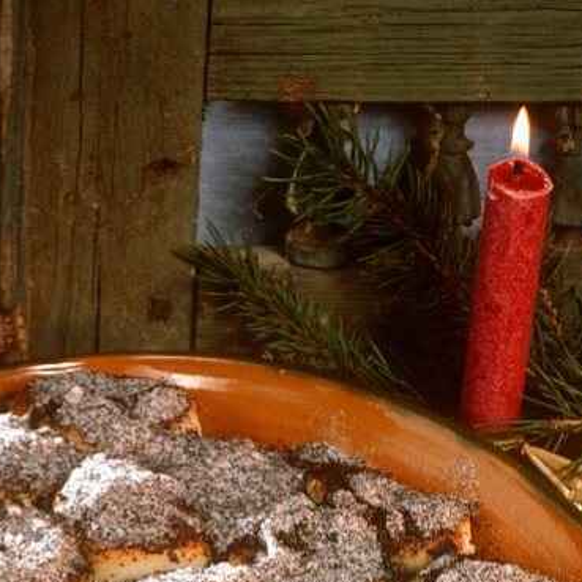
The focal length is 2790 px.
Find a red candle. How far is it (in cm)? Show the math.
Pixel: (503, 286)
Opposite edges: (486, 425), (521, 109)
Span in the image = √((521 - 486)² + (425 - 109)²) = 318 px
Physical span ≈ 12.7 cm
Distance = focal length · physical span / span in the image = 2790 · 12.7 / 318 = 111.4 cm
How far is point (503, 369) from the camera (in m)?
1.133
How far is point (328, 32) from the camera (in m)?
1.160
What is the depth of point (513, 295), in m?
1.114
